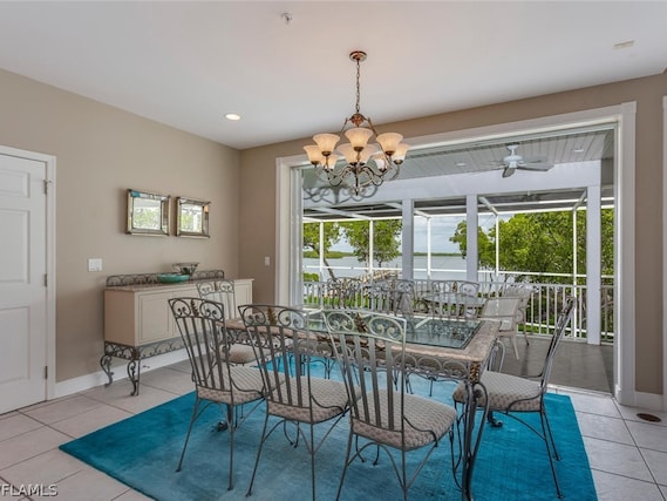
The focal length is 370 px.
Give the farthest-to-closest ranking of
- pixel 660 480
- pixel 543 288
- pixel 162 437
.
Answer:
pixel 543 288 > pixel 162 437 > pixel 660 480

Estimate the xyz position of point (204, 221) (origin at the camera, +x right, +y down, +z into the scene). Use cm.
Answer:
(-168, -39, 487)

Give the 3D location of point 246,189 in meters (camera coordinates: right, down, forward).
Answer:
(-1.25, -0.88, 5.35)

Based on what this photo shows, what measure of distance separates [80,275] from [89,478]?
207 centimetres

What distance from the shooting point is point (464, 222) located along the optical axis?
7.19m

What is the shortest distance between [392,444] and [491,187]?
537 centimetres

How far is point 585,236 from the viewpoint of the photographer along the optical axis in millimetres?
5777

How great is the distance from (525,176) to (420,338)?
15.3 feet

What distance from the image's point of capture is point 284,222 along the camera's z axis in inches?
200

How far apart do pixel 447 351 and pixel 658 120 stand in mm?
2851

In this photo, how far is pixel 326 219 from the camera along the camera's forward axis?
324 inches

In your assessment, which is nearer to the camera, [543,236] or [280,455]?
[280,455]

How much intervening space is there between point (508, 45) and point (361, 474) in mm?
3050

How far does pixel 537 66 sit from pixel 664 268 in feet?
6.50

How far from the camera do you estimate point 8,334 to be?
3.19 meters

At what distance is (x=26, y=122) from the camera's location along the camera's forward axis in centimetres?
330

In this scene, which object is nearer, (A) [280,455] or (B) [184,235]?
(A) [280,455]

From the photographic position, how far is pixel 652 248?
3.00 metres

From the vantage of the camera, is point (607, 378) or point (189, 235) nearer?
point (607, 378)

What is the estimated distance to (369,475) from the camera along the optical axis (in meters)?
2.19

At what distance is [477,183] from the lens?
6173 mm

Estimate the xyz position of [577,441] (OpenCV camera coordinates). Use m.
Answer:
(1.72, 1.34, 2.50)

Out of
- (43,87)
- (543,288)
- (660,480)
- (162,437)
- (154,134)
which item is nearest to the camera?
(660,480)
